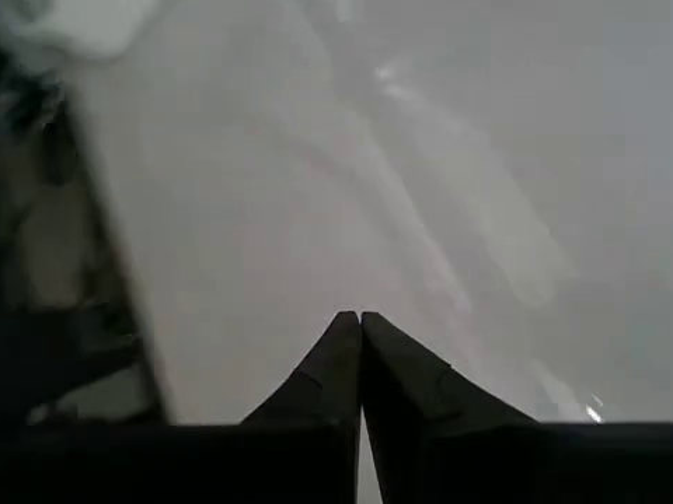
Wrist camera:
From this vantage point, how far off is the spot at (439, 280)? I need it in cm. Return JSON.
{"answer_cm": 29.8}

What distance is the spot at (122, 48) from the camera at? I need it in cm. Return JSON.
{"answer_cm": 46.1}

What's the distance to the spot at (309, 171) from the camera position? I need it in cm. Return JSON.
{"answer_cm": 34.8}

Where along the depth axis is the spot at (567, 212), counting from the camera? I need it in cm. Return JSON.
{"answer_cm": 26.9}

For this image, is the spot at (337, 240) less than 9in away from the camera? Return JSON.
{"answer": false}

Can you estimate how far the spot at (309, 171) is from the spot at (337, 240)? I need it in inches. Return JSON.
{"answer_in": 2.3}

